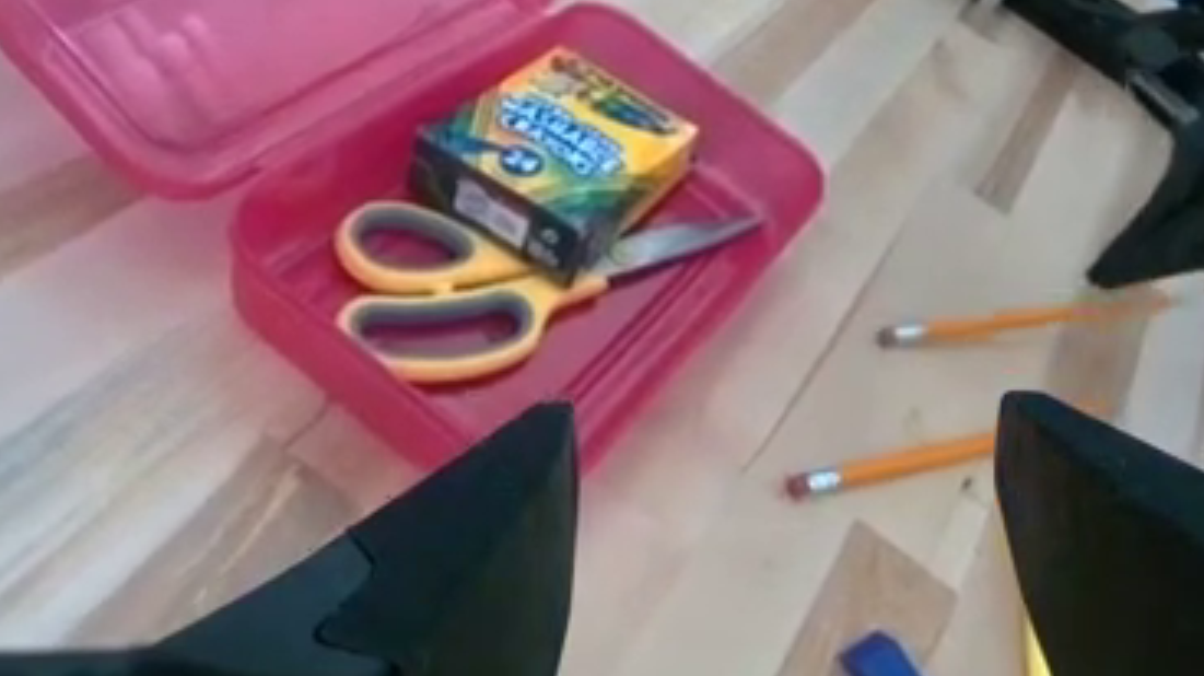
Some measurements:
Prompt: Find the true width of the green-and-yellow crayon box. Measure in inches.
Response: 3.1 inches

